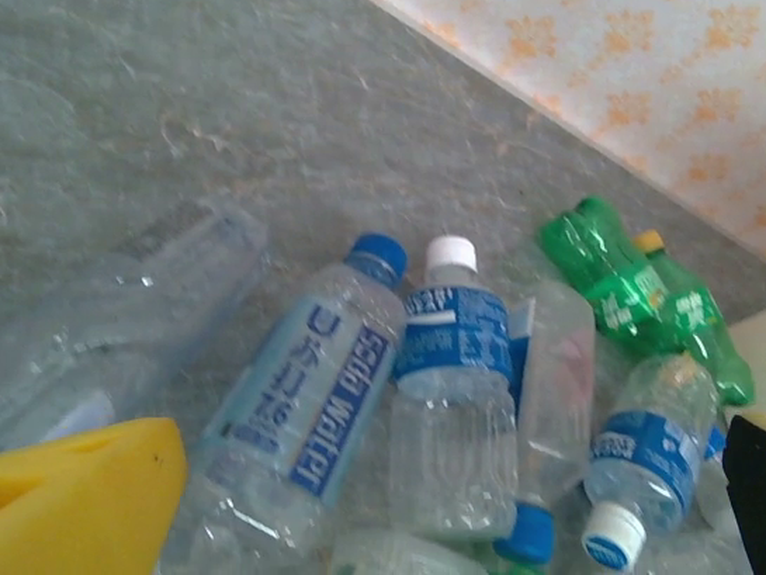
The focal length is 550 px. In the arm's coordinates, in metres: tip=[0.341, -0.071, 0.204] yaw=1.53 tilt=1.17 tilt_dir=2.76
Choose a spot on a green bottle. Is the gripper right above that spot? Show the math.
Green bottle: at (692, 315)
Going straight down, the gripper lands at: (201, 530)
Error right in the image: about 0.344 m
Error up in the image: about 0.177 m
Image right, in the arm's axes = (cos(yaw), sin(yaw)) = (cos(1.53), sin(1.53)) = (0.041, 0.999)
Image up, in the arm's axes = (-sin(yaw), cos(yaw)) = (-0.999, 0.041)
Move = error right * image right + error up * image up = 0.344 * (0.041, 0.999) + 0.177 * (-0.999, 0.041) = (-0.163, 0.351) m
New position = tip + move = (0.341, -0.071) + (-0.163, 0.351) = (0.178, 0.280) m
Length of the move = sqrt((-0.163)^2 + 0.351^2) = 0.387 m
Lined up (within 0.02 m)? 0.387 >= 0.02, so no
